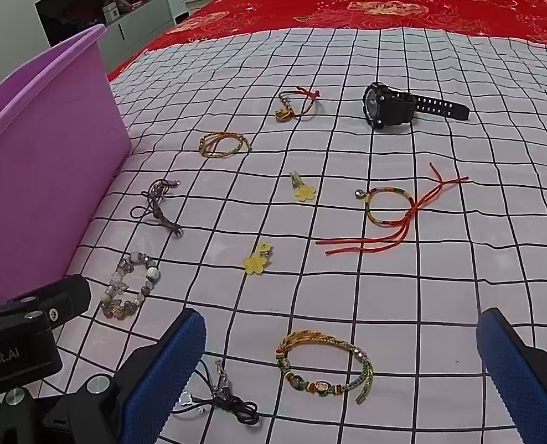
- Distance, pixel (101,352) to the watch at (395,108)?
- Roughly 39.6 cm
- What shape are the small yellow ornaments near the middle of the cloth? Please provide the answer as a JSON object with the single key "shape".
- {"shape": "flower"}
- Guess how far pixel (101,352) is from the lens.
- Roughly 26.4 cm
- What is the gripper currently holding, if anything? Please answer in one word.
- Nothing
- From the camera, how far is the watch at (395,108)?
- Roughly 35.4 cm
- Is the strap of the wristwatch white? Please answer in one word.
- No
